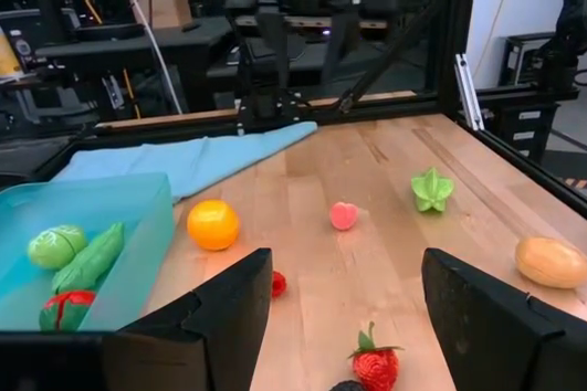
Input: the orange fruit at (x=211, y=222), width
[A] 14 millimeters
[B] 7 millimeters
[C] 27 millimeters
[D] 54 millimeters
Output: D
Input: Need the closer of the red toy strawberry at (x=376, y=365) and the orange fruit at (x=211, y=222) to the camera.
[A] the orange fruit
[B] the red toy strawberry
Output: B
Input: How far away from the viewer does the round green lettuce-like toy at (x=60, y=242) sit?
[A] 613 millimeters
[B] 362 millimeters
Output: B
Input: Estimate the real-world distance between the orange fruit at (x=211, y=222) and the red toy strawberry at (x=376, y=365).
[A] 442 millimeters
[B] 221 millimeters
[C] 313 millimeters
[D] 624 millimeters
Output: B
